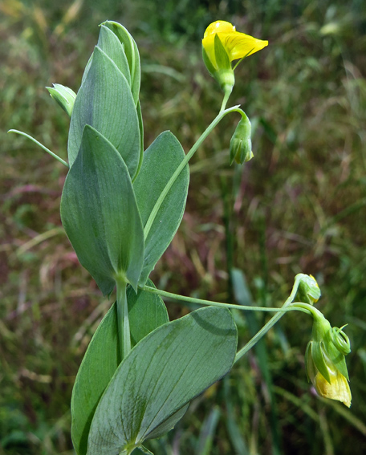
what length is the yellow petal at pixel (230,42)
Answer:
My estimate is 1.1 centimetres.
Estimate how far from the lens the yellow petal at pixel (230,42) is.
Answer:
Approximately 10.8 centimetres.
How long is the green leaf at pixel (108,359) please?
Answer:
Estimated 2.8 centimetres.
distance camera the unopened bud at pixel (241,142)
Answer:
Close to 11.0 centimetres.
